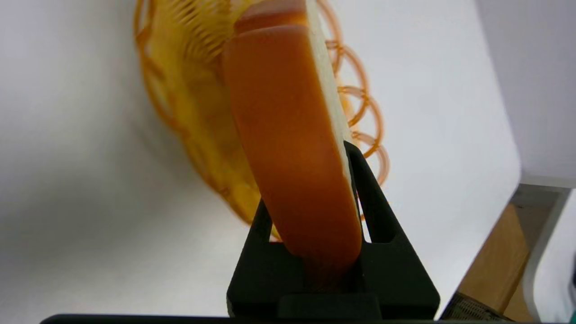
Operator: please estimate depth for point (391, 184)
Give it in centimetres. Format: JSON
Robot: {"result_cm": 29.7}
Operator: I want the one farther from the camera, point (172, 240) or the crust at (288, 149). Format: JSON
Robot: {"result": "point (172, 240)"}
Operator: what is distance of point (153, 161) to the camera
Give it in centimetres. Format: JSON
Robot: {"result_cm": 17.3}
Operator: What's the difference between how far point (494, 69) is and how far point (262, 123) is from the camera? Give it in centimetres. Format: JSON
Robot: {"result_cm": 33.1}
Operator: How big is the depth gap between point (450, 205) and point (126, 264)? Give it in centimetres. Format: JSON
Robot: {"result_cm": 18.8}
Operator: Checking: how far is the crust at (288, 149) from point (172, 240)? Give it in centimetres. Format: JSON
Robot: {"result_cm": 14.8}
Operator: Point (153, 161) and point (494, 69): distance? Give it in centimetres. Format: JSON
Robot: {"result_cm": 43.8}
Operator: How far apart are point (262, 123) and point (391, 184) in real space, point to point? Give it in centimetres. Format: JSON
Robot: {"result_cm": 26.1}
